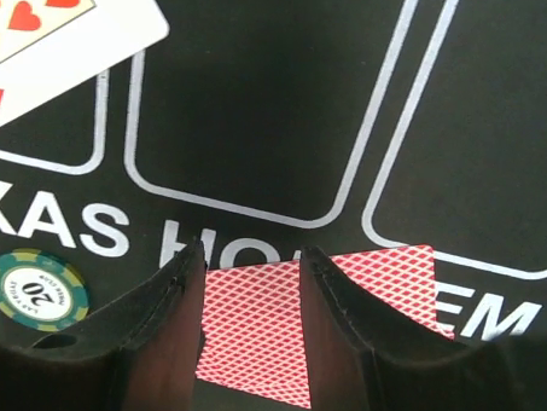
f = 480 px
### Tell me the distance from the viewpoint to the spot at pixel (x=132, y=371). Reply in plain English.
Approximately 2.5 inches.

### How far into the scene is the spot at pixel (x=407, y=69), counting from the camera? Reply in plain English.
Its depth is about 5.1 inches.

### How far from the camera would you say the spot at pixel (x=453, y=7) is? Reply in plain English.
The depth is 4.8 inches.

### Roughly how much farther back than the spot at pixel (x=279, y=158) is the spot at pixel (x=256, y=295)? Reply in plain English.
The spot at pixel (x=256, y=295) is farther by 1.2 inches.

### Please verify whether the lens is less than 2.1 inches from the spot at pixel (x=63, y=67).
No

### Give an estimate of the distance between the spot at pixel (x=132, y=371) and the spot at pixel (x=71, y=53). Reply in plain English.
Roughly 4.1 inches.

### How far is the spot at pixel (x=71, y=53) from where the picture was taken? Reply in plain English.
I'd estimate 5.2 inches.

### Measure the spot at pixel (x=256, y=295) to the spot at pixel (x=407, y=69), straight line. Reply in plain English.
Straight line: 3.7 inches.

